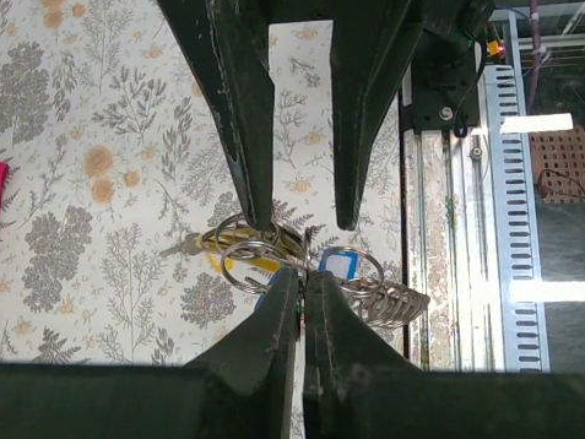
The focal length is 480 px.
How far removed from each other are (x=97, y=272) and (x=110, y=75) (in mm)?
258

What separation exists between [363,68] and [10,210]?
2.006ft

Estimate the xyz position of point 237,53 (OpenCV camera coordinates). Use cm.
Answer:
(-1.5, -4.6, 13.1)

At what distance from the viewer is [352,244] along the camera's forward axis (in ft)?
1.654

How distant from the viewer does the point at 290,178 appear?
0.538m

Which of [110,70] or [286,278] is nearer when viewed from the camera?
[286,278]

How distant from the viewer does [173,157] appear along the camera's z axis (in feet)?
1.889

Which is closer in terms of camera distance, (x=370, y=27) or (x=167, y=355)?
(x=370, y=27)

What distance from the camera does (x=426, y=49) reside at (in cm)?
50.4

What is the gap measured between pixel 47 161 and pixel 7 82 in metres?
0.145

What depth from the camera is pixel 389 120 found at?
0.532 meters

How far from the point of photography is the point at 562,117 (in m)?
0.494

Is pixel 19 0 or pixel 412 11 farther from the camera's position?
pixel 19 0

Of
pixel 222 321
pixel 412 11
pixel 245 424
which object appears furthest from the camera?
pixel 222 321

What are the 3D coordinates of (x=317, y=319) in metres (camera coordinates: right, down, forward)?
(0.005, 0.021, 0.098)

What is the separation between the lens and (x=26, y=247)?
0.588 meters

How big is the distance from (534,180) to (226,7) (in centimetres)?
44.8

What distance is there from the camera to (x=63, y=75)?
0.643 meters

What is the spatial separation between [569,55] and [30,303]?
2.220ft

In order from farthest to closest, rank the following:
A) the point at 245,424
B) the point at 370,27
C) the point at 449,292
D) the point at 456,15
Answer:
the point at 449,292 > the point at 456,15 > the point at 370,27 > the point at 245,424

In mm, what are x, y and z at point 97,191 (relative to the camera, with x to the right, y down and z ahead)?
(-236, -33, 586)

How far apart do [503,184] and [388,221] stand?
0.125m

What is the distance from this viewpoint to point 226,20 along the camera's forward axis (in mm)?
123
